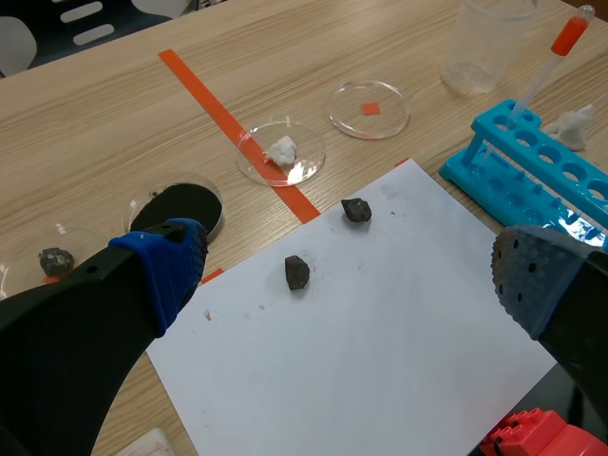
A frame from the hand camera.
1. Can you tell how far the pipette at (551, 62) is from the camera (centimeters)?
26.4
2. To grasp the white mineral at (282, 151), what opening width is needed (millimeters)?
27
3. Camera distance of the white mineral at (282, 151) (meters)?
0.369
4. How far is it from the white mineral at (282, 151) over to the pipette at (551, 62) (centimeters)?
22.9
